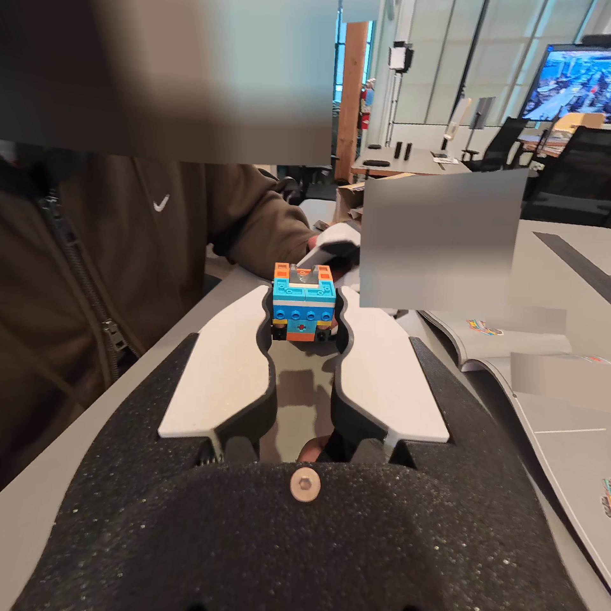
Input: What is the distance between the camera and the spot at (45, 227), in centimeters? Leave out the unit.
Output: 20.8
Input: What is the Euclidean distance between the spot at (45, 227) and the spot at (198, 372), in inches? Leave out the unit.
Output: 9.3
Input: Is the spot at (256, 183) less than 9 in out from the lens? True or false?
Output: false
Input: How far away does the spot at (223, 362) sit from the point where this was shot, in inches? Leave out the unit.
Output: 3.2
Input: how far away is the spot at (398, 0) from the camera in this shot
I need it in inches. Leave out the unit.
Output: 172.6
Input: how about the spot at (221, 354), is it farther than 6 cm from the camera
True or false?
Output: true
